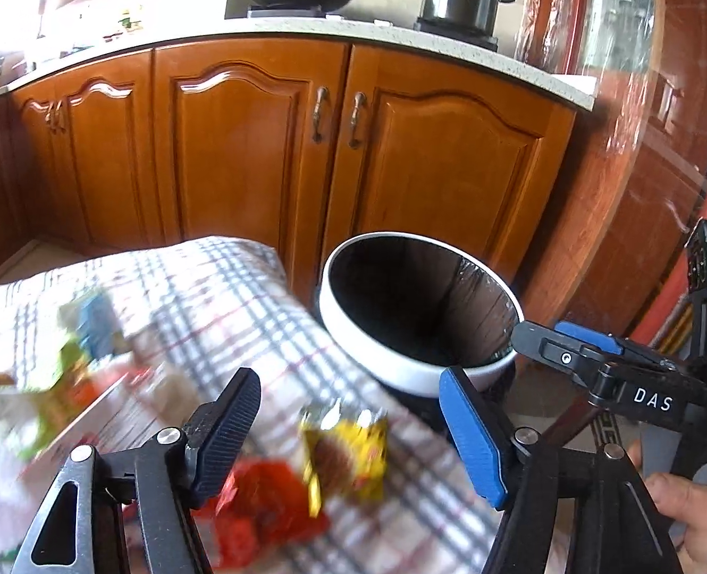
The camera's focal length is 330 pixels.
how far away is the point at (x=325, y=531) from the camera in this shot 15.3cm
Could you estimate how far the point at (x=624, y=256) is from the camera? 47.3cm
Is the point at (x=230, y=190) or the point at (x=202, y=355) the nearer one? The point at (x=202, y=355)
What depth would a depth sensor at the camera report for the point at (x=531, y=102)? 47.6cm
